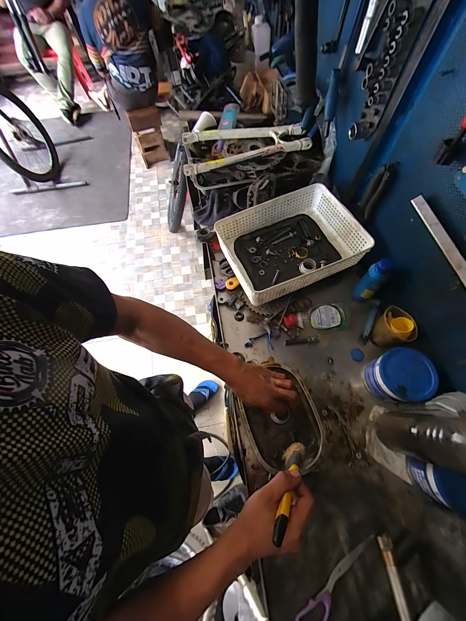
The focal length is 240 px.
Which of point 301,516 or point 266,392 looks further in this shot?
point 266,392

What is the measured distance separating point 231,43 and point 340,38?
615 mm

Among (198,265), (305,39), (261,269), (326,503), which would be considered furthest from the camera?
(198,265)

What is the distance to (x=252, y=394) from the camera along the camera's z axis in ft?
1.586

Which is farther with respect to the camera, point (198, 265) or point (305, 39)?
point (198, 265)

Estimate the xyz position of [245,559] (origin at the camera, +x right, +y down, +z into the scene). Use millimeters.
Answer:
(17, 350, 339)

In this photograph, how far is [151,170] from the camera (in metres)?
2.151

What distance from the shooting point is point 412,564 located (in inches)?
16.74

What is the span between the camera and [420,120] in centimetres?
44.8

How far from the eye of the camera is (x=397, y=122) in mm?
480

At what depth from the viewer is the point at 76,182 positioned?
2073mm

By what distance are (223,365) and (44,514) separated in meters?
0.325

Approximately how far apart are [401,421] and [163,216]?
196.9 cm

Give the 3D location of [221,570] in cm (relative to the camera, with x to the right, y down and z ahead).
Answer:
(-1.6, 35.0, 32.5)

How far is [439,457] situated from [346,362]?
0.846ft

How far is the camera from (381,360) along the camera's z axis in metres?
0.505

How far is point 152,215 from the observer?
6.362 feet

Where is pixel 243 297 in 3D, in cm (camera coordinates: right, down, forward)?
(3.0, -3.7, 67.8)

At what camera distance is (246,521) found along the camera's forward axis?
13.68 inches

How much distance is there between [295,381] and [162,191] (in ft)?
6.597

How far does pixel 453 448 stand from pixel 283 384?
0.262 meters

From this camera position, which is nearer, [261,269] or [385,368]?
[385,368]

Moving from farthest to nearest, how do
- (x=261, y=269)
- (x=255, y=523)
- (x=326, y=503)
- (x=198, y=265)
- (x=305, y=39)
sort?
(x=198, y=265)
(x=261, y=269)
(x=326, y=503)
(x=305, y=39)
(x=255, y=523)
